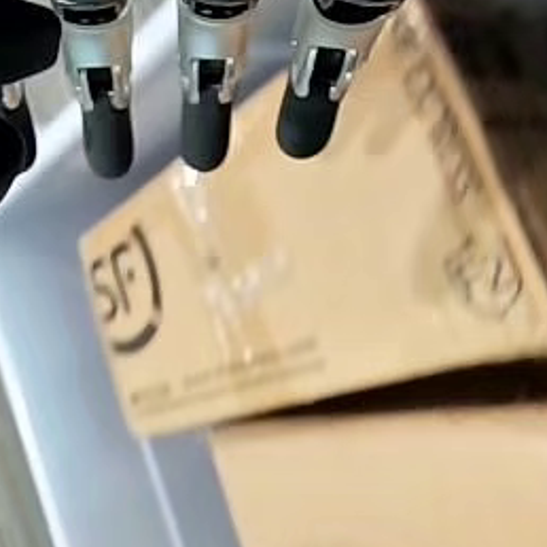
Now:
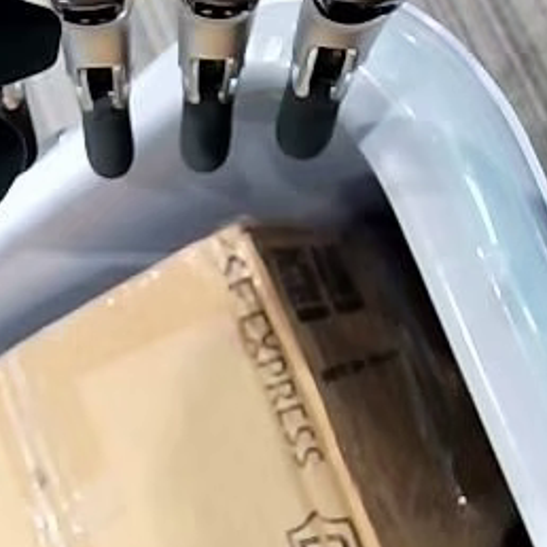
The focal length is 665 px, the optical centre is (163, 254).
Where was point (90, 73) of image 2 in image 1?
on the gripper
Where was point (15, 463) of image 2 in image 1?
[189, 253]
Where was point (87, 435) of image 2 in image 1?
[254, 216]
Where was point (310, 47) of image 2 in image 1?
on the gripper
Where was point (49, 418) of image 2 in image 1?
[219, 208]
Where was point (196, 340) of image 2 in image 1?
[357, 111]
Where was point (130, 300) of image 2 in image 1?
hidden
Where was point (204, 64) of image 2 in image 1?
on the gripper
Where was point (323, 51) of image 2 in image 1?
on the gripper
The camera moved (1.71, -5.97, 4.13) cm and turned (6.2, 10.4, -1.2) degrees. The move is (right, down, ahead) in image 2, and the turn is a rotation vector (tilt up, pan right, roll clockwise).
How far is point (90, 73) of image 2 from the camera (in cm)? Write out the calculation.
In image 1: it moves with the camera, so can't triangulate
Depth by eye ≈ 14.9 cm
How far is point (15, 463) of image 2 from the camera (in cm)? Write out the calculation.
In image 1: (189, 253)
Lens distortion: small
Without the rotation = (189, 253) rotated by (-6.2, -10.4, 1.2) degrees = (67, 325)
Shift in y = 325 - 463 = -138 px
Pixels from centre = 325 - 254 = 71 px
Depth = (focal length × move down - pixels from centre × move ahead) / shift = (665 × (-5.97) - 71 × 4.13) / (-138) = (-3970.05 - 293.23) / (-138) = -4263.28 / (-138) = 30.9 cm
